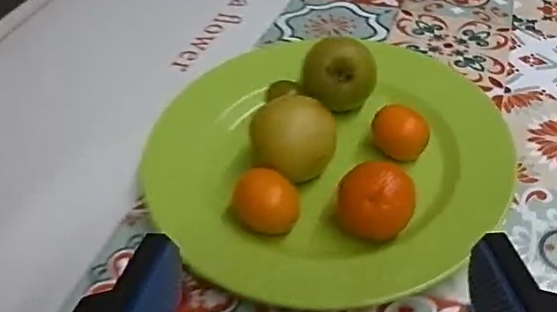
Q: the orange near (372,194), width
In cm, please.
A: 4 cm
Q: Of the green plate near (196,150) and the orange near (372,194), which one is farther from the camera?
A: the green plate
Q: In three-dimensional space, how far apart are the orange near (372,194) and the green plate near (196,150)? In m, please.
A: 0.12 m
